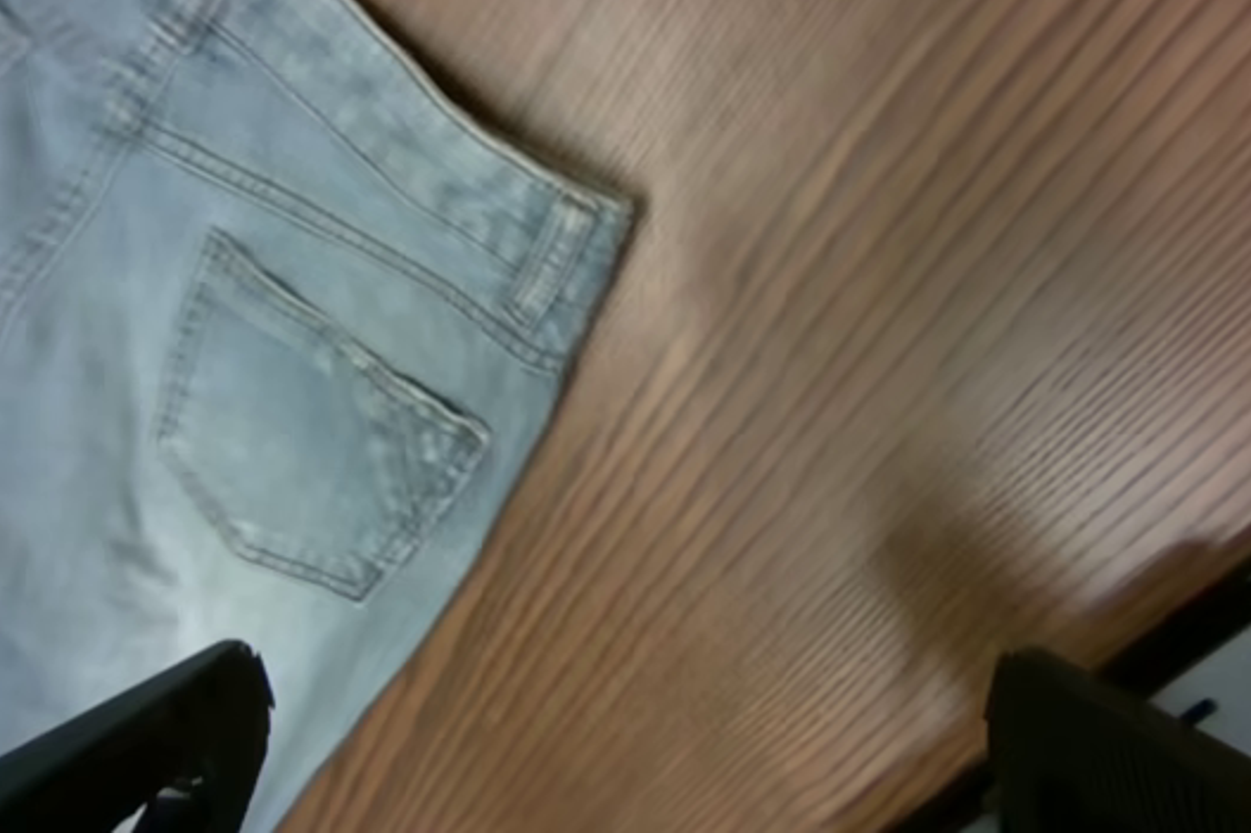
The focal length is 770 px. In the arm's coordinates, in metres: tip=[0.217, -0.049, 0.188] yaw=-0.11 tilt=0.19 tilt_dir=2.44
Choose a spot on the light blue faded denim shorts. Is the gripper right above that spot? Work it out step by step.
Light blue faded denim shorts: pixel (240, 283)
Where the gripper would land: (717, 333)
Gap right in the picture ≈ -0.188 m
Gap up in the picture ≈ 0.010 m
Picture right, in the arm's axes = (cos(yaw), sin(yaw)) = (cos(-0.11), sin(-0.11)) = (0.994, -0.110)
Picture up, in the arm's axes = (-sin(yaw), cos(yaw)) = (0.110, 0.994)
Move = gap right × picture right + gap up × picture up = -0.188 × (0.994, -0.110) + 0.010 × (0.110, 0.994) = (-0.186, 0.031) m
Goal = tip + move = (0.217, -0.049) + (-0.186, 0.031) = (0.031, -0.018) m
Length of the move = √((-0.186)² + 0.031²) = 0.189 m
Lined up (within 0.02 m)? 0.189 ≥ 0.02, so no
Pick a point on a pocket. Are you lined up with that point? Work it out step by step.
Pocket: pixel (326, 456)
Where the gripper would land: (717, 333)
Gap right in the picture ≈ -0.160 m
Gap up in the picture ≈ -0.061 m
Picture right, in the arm's axes = (cos(yaw), sin(yaw)) = (cos(-0.11), sin(-0.11)) = (0.994, -0.110)
Picture up, in the arm's axes = (-sin(yaw), cos(yaw)) = (0.110, 0.994)
Move = gap right × picture right + gap up × picture up = -0.160 × (0.994, -0.110) + (-0.061) × (0.110, 0.994) = (-0.166, -0.043) m
Goal = tip + move = (0.217, -0.049) + (-0.166, -0.043) = (0.051, -0.092) m
Length of the move = √((-0.166)² + (-0.043)²) = 0.171 m
Lined up (within 0.02 m)? 0.171 ≥ 0.02, so no
